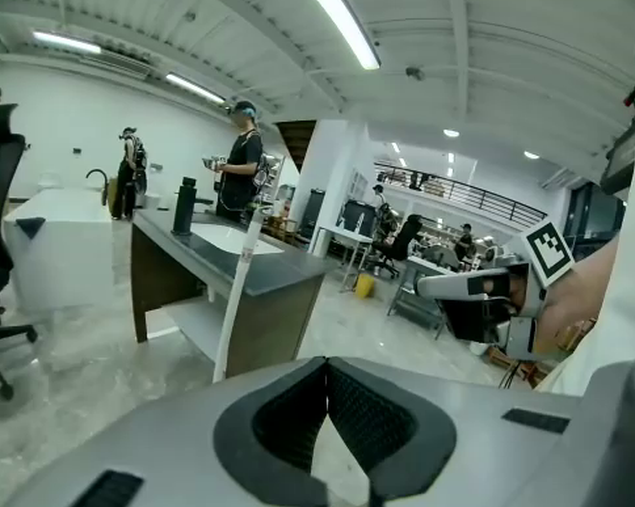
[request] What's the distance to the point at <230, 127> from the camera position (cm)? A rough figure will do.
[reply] 440 cm.
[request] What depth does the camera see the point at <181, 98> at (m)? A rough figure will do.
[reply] 3.07 m.
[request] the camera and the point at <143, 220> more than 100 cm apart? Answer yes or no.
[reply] No.
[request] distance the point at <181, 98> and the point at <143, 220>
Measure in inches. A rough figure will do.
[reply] 176 in.
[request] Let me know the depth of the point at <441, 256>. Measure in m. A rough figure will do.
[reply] 2.39 m.
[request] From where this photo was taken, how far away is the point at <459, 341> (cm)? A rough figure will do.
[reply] 203 cm.
